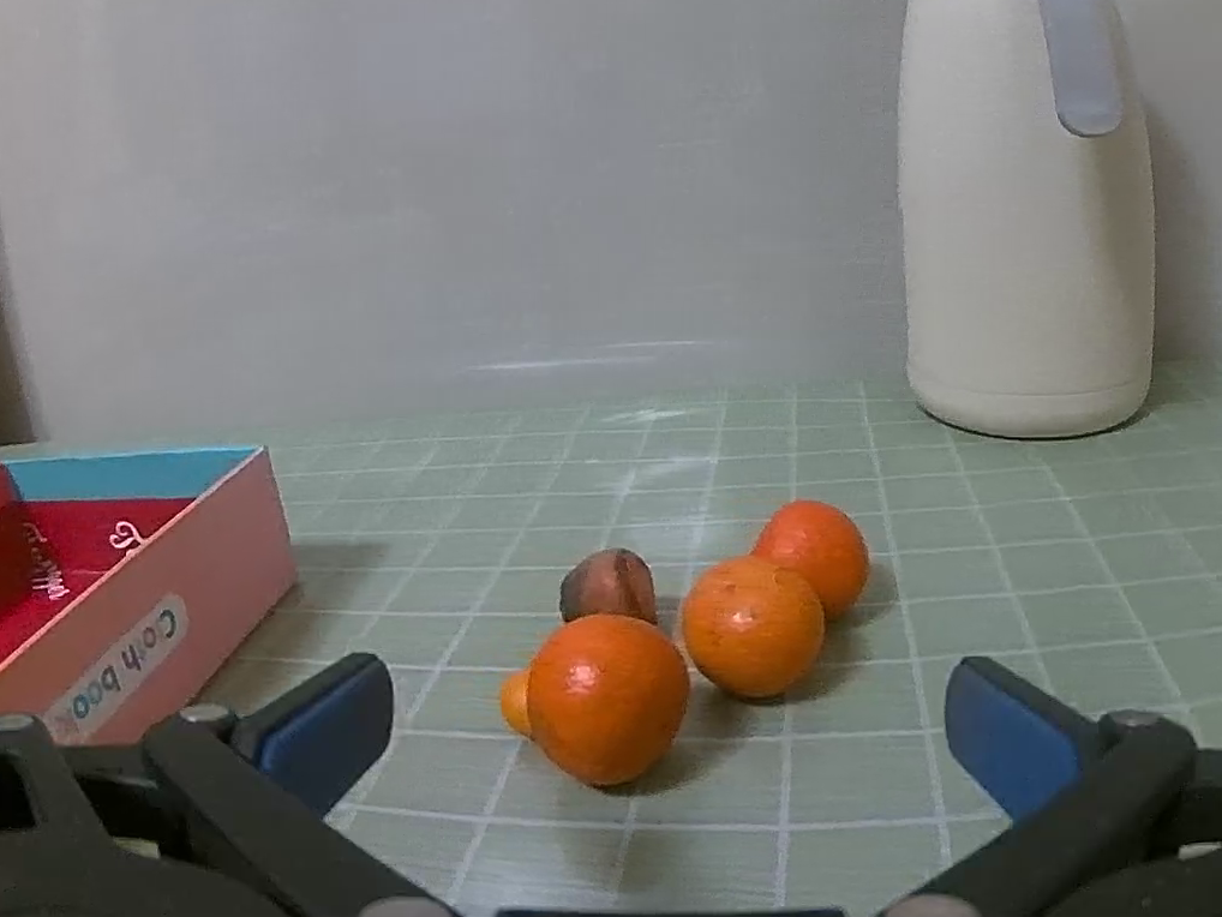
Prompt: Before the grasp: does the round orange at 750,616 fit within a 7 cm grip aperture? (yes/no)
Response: Yes

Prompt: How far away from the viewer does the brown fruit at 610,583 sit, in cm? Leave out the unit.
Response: 26.4

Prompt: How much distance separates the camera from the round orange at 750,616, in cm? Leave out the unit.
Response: 23.0

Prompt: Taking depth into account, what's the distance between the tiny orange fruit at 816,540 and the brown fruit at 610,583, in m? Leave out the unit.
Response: 0.063

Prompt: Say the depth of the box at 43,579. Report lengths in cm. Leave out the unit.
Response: 34.8

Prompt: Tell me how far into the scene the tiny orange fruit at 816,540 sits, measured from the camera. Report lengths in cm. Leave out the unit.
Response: 26.3

